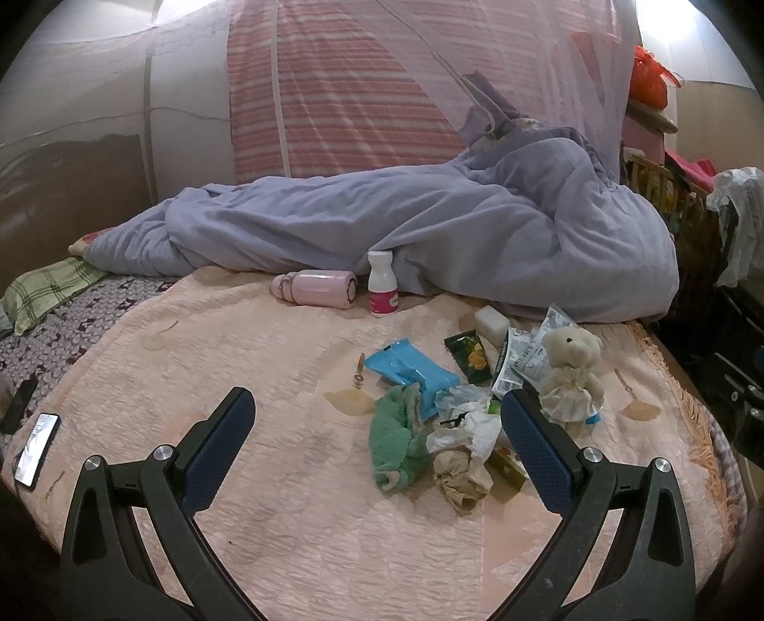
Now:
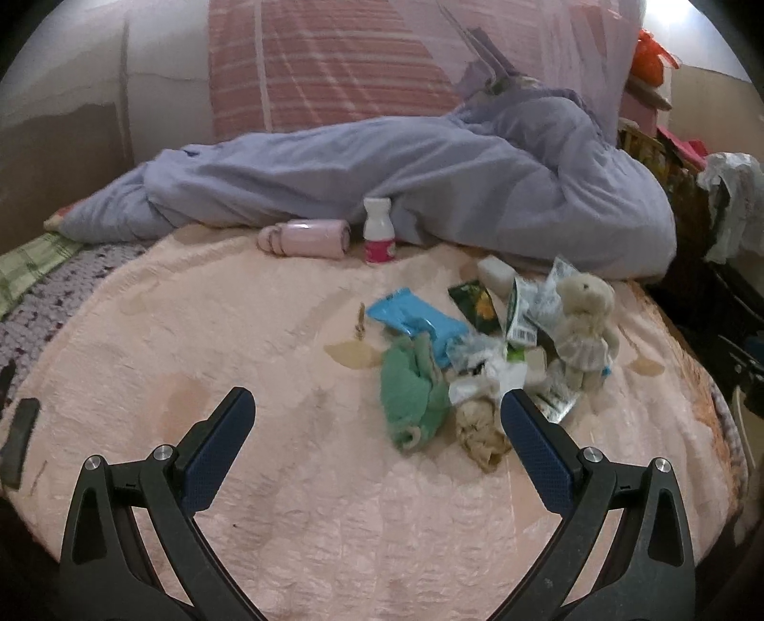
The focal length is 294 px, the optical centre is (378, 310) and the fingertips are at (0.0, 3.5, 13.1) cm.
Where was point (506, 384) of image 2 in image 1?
[482, 436]
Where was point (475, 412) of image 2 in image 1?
[451, 461]
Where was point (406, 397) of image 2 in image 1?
[391, 444]
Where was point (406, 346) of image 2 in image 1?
[397, 396]
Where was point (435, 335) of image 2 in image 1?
[425, 386]
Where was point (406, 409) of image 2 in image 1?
[388, 455]
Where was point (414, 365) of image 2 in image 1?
[402, 414]
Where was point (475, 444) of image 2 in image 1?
[449, 490]
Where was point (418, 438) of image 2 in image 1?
[395, 482]
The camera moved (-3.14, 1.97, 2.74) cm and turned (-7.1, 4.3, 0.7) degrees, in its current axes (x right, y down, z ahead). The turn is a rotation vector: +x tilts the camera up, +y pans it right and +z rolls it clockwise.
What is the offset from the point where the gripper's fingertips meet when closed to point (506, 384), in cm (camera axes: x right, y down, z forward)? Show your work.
In image 1: (482, 436)
Lens distortion: large, but it has little effect on this depth
Without the rotation = (482, 436) rotated by (7.1, -4.3, -0.7) degrees = (455, 391)
Disparity in x = 455 - 506 = -51 px
Pixels from centre = 455 - 378 = 77 px
Depth = (focal length * move right - pixels from centre * move ahead) / disparity = (294 * (-3.14) - 77 * 2.74) / (-51) = (-923.16 - 210.98) / (-51) = -1134.14 / (-51) = 22.2 cm
Right of the camera: about 10.7 cm
Down from the camera: about 6.1 cm
From the fingertips = (right, down, depth) - fingertips = (10.7, 6.1, 22.2) - (0.0, 3.5, 13.1) = (10.7, 2.6, 9.1) cm
Is that point where the fingertips would close? no
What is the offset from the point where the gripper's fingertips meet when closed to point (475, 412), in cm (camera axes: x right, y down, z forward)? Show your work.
In image 1: (451, 461)
Lens distortion: large, but it has little effect on this depth
Without the rotation = (451, 461) rotated by (7.1, -4.3, -0.7) degrees = (426, 415)
Disparity in x = 426 - 475 = -49 px
Pixels from centre = 426 - 378 = 48 px
Depth = (focal length * move right - pixels from centre * move ahead) / disparity = (294 * (-3.14) - 48 * 2.74) / (-49) = (-923.16 - 131.52) / (-49) = -1054.68 / (-49) = 21.5 cm
Right of the camera: about 7.8 cm
Down from the camera: about 8.2 cm
From the fingertips = (right, down, depth) - fingertips = (7.8, 8.2, 21.5) - (0.0, 3.5, 13.1) = (7.8, 4.7, 8.4) cm
Is that point where the fingertips would close? no
